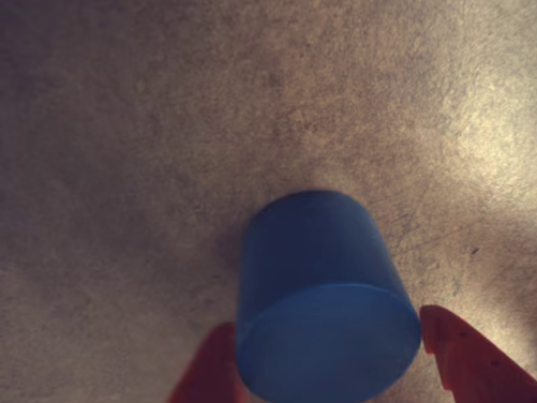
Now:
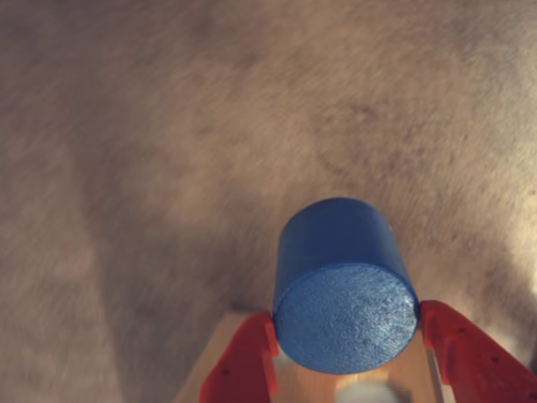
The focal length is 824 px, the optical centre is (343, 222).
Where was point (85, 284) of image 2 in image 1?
out of view
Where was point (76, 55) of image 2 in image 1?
out of view
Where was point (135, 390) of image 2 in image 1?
out of view
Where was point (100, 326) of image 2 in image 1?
out of view
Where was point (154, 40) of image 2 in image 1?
out of view
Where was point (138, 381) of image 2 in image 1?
out of view
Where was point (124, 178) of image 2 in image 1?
out of view
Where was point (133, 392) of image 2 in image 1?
out of view
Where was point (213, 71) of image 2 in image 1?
out of view
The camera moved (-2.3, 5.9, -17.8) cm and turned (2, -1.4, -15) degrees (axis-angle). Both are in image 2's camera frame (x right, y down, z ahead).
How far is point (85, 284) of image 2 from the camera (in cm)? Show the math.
In image 1: out of view, so can't triangulate
Depth ≈ 40.2 cm
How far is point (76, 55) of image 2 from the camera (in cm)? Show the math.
In image 1: out of view, so can't triangulate
Depth ≈ 29.4 cm
